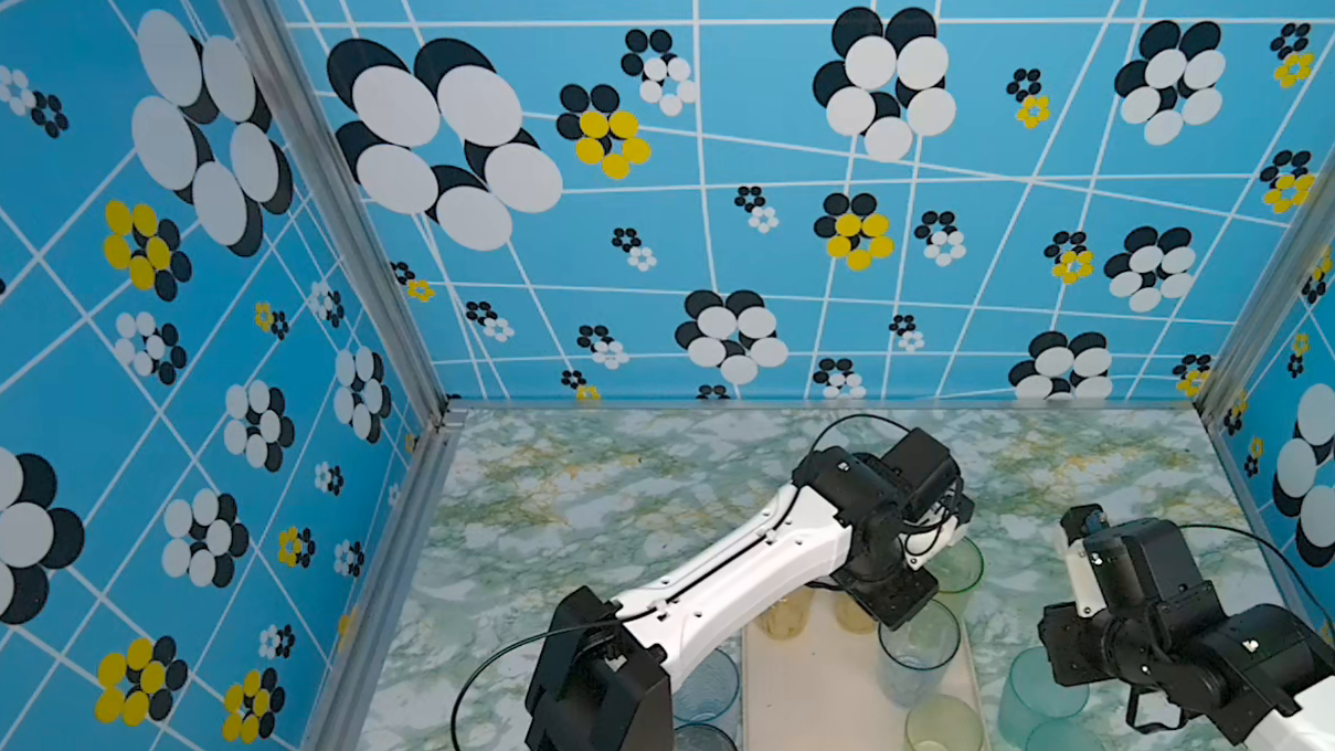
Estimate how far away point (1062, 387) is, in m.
1.247
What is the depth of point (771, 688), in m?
0.937
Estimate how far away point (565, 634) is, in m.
0.522
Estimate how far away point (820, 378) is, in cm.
124.4
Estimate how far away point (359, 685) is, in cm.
97.4
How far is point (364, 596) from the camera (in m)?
1.081
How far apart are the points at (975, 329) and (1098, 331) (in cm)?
17.7
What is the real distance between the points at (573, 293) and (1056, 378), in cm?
72.4
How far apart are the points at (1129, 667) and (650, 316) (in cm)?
79.4
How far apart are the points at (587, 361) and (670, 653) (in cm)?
79.5
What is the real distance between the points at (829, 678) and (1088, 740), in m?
0.286
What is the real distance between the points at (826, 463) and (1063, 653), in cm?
26.3
